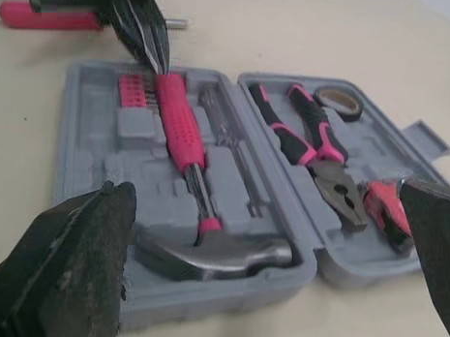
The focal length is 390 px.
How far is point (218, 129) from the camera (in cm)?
25.9
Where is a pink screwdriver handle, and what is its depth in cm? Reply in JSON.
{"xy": [181, 128], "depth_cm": 24.2}
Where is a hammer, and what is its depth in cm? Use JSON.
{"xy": [220, 256], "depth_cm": 17.4}
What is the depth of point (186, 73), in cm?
29.6
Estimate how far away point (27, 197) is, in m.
0.189
